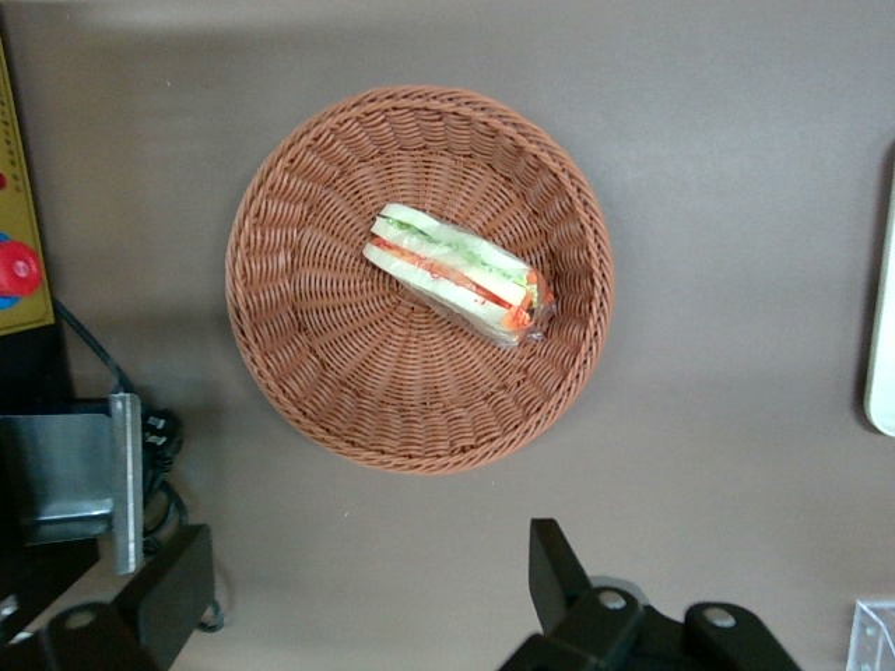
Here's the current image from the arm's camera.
Query: Is the round reddish-brown woven basket located at (386,383) less likely than the triangular white-bread sandwich to fit entirely within the robot hand?
A) yes
B) no
Result: A) yes
Query: At the same range, which of the triangular white-bread sandwich or the round reddish-brown woven basket located at (386,383) would return more points to a depth camera?
A) the round reddish-brown woven basket
B) the triangular white-bread sandwich
Result: A) the round reddish-brown woven basket
